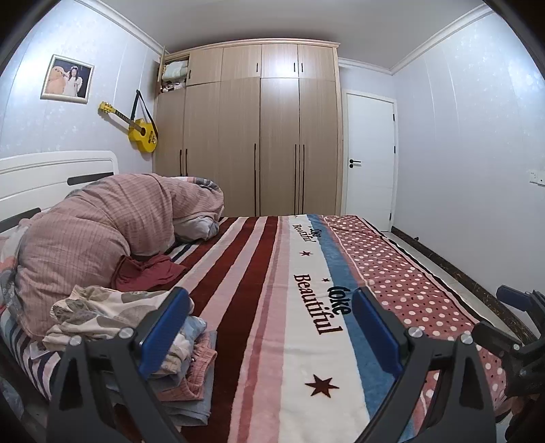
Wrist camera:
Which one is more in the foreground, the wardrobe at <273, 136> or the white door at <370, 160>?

the wardrobe

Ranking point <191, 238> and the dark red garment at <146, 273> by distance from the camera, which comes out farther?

point <191, 238>

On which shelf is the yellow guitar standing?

The yellow guitar is not standing on a shelf; it is hanging on the wall.

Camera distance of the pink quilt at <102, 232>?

0.47 m

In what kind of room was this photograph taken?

A bedroom.

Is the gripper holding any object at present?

No, the gripper does not appear to be holding anything.

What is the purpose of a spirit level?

A spirit level is used to check whether a surface is horizontal or vertical.

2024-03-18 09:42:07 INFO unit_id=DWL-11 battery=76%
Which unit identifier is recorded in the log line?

The recorded unit identifier is DWL-11.

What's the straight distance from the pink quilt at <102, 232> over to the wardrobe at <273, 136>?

1.90 m

